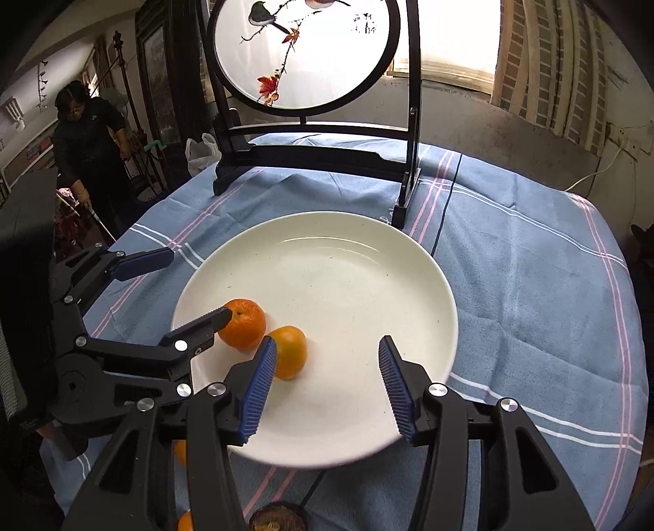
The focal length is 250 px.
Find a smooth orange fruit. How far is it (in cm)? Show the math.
Position in the image: (244, 332)
Opposite edges: (238, 349), (248, 299)
Size in the image = √((248 − 238)² + (349 − 299)²) = 51 px
Actual size ≈ 4.3 cm
Depth = focal length × actual size ÷ size in the image = 250 × 4.3 ÷ 51 = 21.1 cm
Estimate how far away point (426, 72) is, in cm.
64.1
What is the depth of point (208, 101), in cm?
83.4
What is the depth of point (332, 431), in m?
0.158
